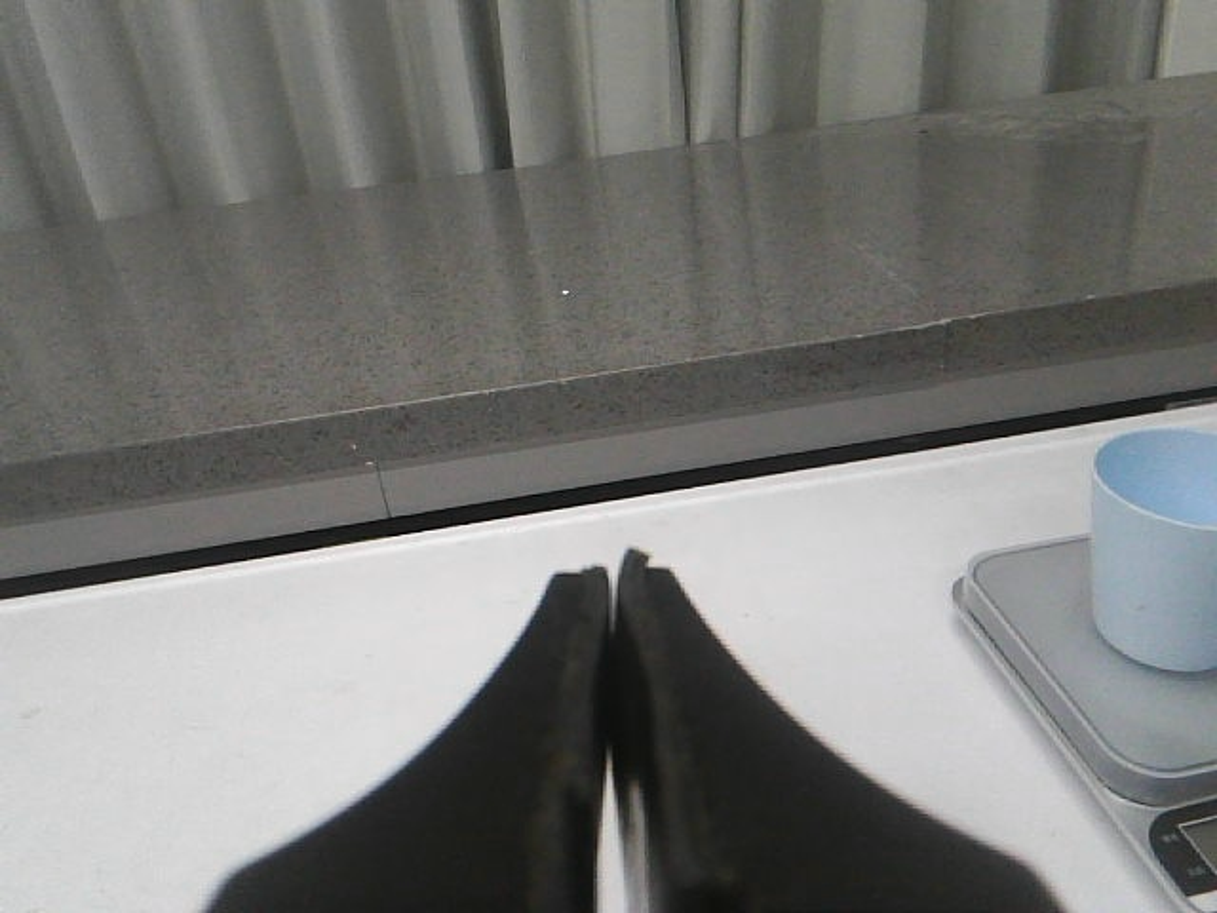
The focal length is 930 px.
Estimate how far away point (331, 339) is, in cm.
68.2
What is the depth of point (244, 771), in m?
0.452
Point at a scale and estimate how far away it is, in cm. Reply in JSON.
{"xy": [1134, 727], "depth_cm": 37.6}
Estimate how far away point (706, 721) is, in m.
0.081
